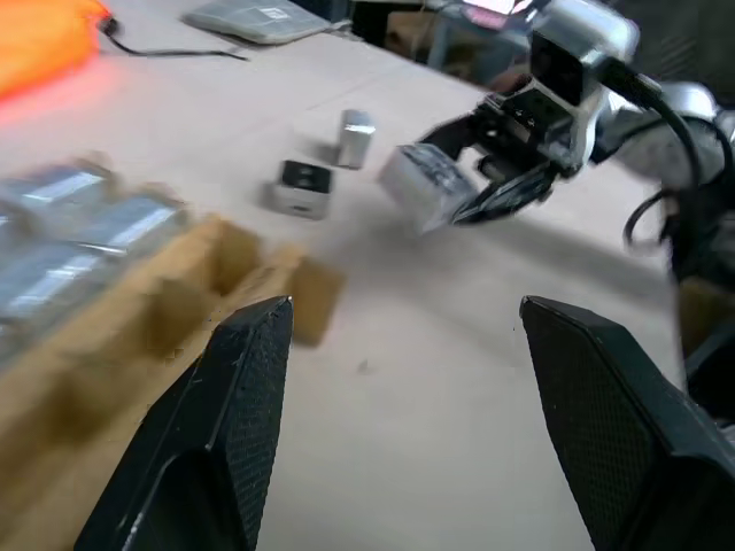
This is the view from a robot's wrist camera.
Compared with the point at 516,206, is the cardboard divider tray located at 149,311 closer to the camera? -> yes
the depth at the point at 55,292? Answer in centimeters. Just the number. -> 16.7
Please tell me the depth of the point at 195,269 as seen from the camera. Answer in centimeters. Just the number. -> 21.8
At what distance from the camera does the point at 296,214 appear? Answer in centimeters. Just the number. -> 32.1
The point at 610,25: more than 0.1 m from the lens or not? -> yes
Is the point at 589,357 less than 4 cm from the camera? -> no
